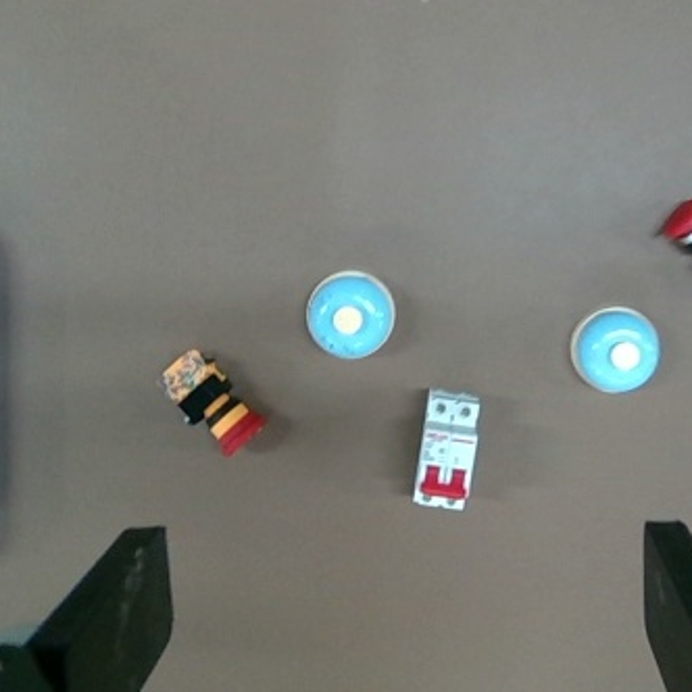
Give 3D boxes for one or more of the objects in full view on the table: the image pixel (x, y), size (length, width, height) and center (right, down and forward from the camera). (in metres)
- blue round disc: [349, 313]; [0.055, 0.055, 0.041]; [0.005, -0.024, 0.588] m
- blue round disc: [615, 349]; [0.061, 0.057, 0.041]; [0.193, 0.002, 0.570] m
- orange black toy figure: [194, 382]; [0.075, 0.038, 0.034]; [-0.094, 0.036, 0.614] m

